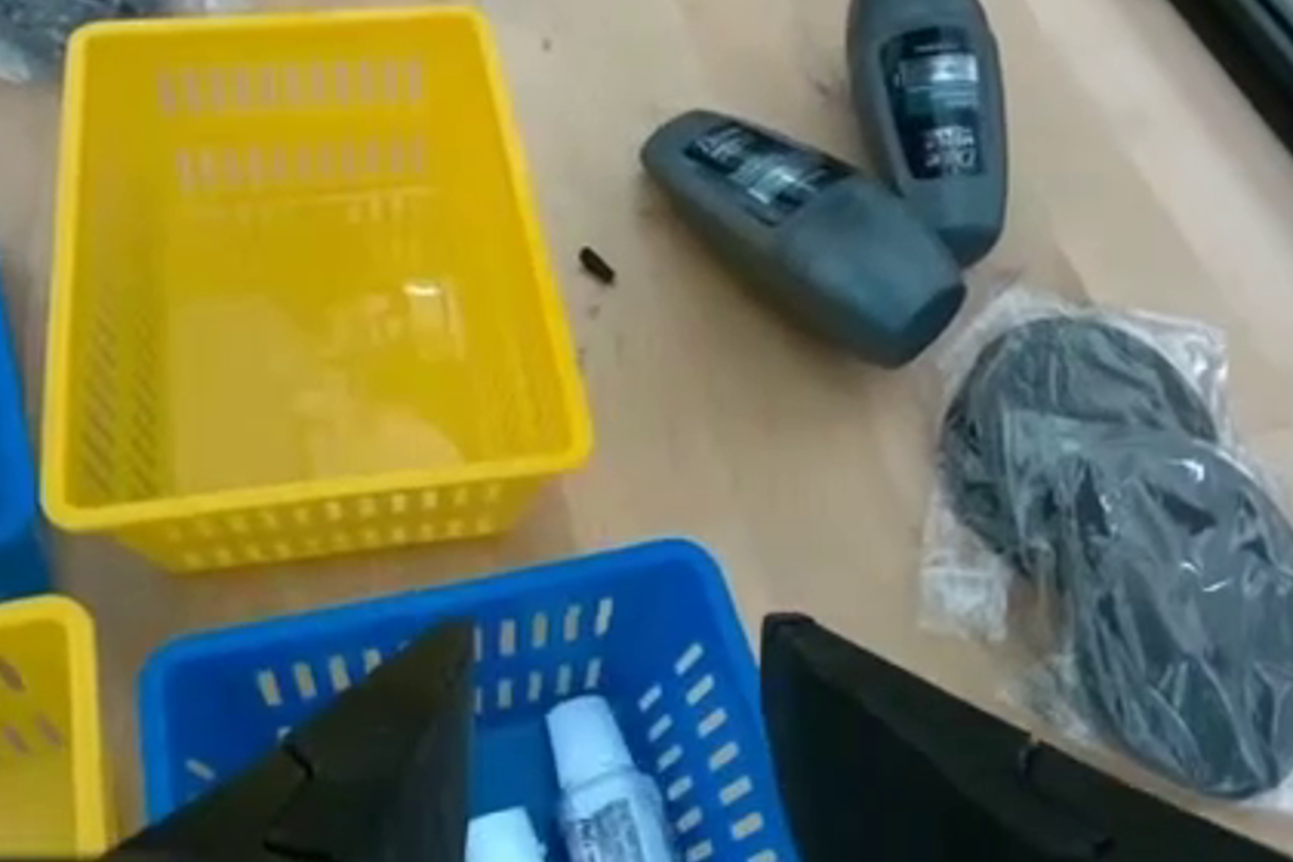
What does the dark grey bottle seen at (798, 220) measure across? 41 mm
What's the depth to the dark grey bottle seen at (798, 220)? 277 mm
